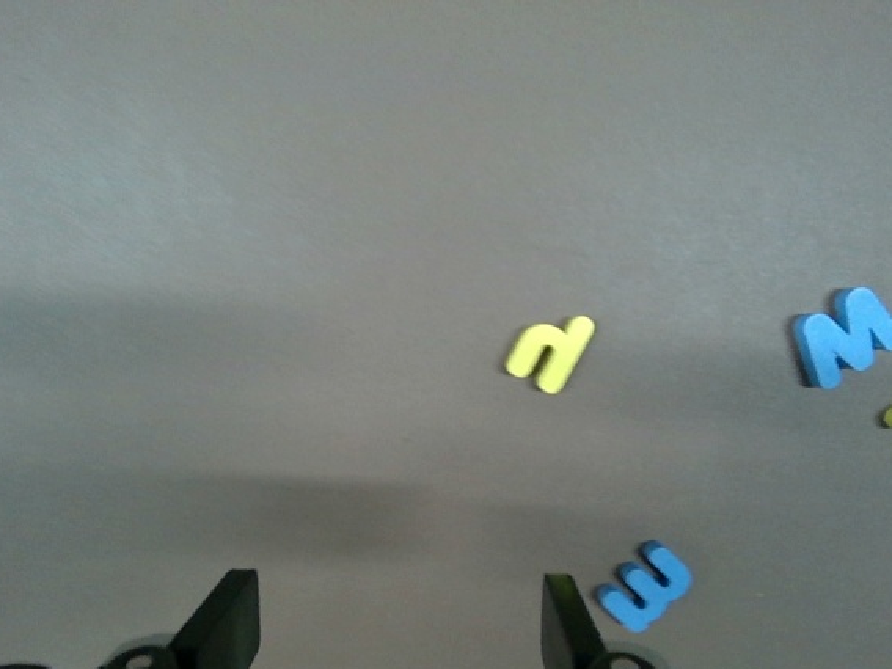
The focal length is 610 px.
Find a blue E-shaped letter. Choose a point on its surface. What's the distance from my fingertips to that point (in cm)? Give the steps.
Where the fingertips would meet: at (400, 613), depth ≈ 16.4 cm
Blue E-shaped letter: at (643, 584), depth ≈ 25.9 cm
Forward = object depth - fingertip depth = 25.9 - 16.4 = 9.5 cm
Right of the fingertips ≈ 9.8 cm
Down from the fingertips ≈ 2.4 cm
Total distance = √(forward² + right² + down²) = √(9.5² + 9.8² + 2.4²) = 13.9 cm
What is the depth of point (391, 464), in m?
0.256
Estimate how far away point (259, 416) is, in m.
0.252
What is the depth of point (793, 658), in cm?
27.4
